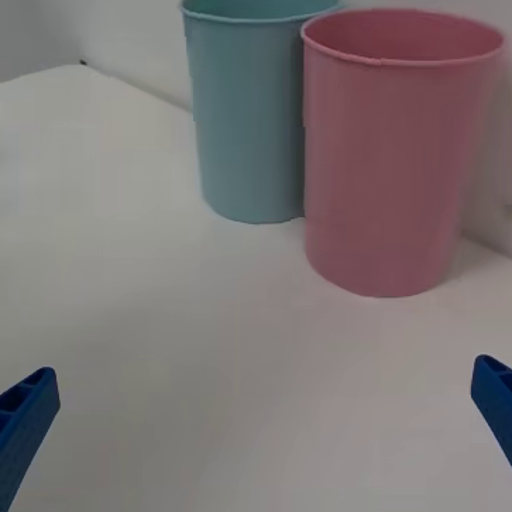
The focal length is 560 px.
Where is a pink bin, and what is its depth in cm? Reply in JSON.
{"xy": [394, 124], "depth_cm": 41.5}
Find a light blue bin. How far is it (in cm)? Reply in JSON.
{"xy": [246, 62], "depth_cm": 50.6}
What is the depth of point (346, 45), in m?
0.517
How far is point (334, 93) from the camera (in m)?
0.426
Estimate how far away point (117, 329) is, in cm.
48.0
